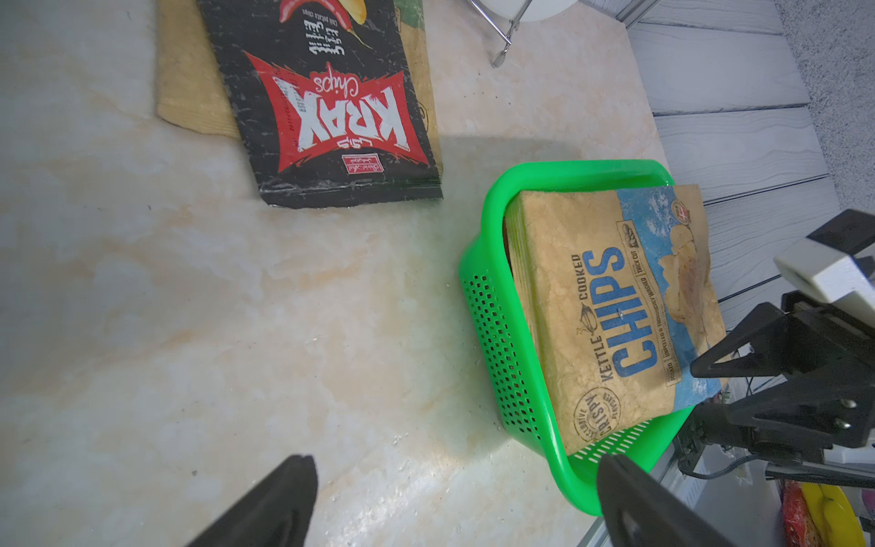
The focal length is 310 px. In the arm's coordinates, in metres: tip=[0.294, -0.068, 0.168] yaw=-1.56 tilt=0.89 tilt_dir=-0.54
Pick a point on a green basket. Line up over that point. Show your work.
Green basket: pixel (502, 297)
Going straight down, the gripper lands at: (331, 412)
Gap right in the picture: about 0.088 m
Gap up in the picture: about 0.072 m
Picture right, in the arm's axes = (cos(yaw), sin(yaw)) = (cos(-1.56), sin(-1.56)) = (0.011, -1.000)
Picture up, in the arm's axes = (-sin(yaw), cos(yaw)) = (1.000, 0.011)
Move = gap right * picture right + gap up * picture up = 0.088 * (0.011, -1.000) + 0.072 * (1.000, 0.011) = (0.073, -0.087) m
Target = tip + move = (0.294, -0.068) + (0.073, -0.087) = (0.367, -0.155) m
Length of the move = sqrt(0.073^2 + (-0.087)^2) = 0.114 m
Lined up to begin with (within 0.02 m)? 0.114 >= 0.02, so no
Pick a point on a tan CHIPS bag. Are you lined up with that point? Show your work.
Tan CHIPS bag: pixel (609, 253)
Going straight down, the gripper lands at: (331, 412)
Gap right in the picture: about 0.209 m
Gap up in the picture: about 0.123 m
Picture right, in the arm's axes = (cos(yaw), sin(yaw)) = (cos(-1.56), sin(-1.56)) = (0.011, -1.000)
Picture up, in the arm's axes = (-sin(yaw), cos(yaw)) = (1.000, 0.011)
Move = gap right * picture right + gap up * picture up = 0.209 * (0.011, -1.000) + 0.123 * (1.000, 0.011) = (0.125, -0.208) m
Target = tip + move = (0.294, -0.068) + (0.125, -0.208) = (0.419, -0.276) m
Length of the move = sqrt(0.125^2 + (-0.208)^2) = 0.243 m
Lined up (within 0.02 m)? 0.243 >= 0.02, so no
